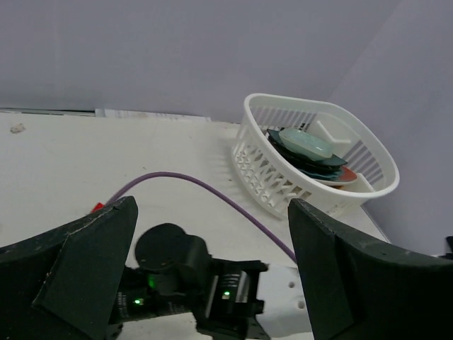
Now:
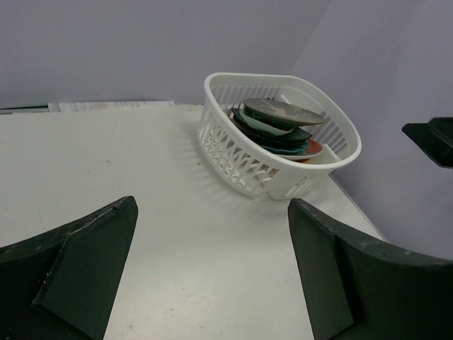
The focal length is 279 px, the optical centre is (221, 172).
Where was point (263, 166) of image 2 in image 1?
[296, 188]
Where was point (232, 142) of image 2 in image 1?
[266, 161]
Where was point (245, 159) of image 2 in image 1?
[277, 180]
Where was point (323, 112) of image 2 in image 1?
[360, 141]
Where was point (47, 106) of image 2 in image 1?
[94, 111]
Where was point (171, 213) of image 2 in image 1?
[199, 225]
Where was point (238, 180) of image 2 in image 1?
[268, 201]
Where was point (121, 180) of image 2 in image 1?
[154, 188]
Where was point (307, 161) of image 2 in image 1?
[340, 188]
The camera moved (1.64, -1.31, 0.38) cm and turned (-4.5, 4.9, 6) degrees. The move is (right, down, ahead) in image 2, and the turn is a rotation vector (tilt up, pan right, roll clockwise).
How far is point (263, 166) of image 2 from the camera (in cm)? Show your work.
In image 1: (296, 188)
Lens distortion: small
Without the rotation = (296, 188) rotated by (4.5, -4.9, -6) degrees = (271, 159)
Shift in x = 271 - 263 = 8 px, too small to triangulate
Estimated depth ≈ 58.9 cm
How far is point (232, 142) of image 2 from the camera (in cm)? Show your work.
In image 1: (266, 161)
Lens distortion: small
Without the rotation = (266, 161) rotated by (4.5, -4.9, -6) degrees = (240, 136)
Shift in x = 240 - 232 = 8 px, too small to triangulate
Estimated depth ≈ 56.5 cm
